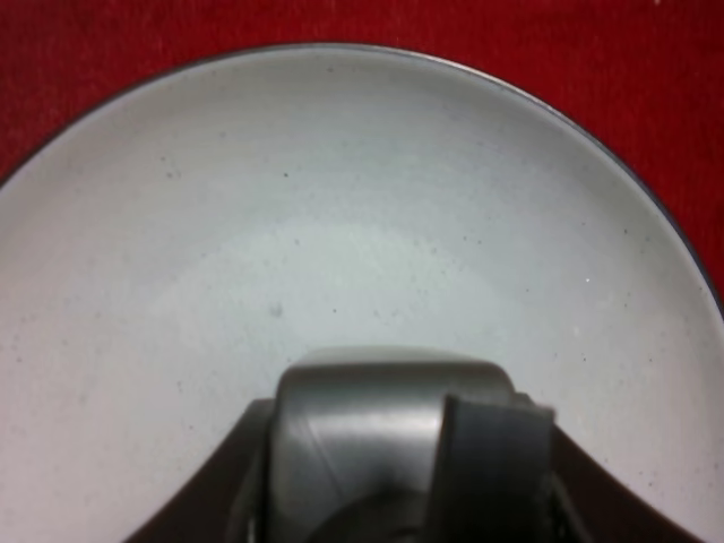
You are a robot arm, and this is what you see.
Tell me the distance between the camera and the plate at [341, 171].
approximately 18.8 centimetres

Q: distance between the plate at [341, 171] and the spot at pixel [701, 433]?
approximately 12.0 centimetres

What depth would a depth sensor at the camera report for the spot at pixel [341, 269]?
approximately 19.1 centimetres

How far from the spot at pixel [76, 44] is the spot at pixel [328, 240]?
approximately 9.0 centimetres

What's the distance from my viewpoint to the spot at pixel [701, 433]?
approximately 18.7 centimetres

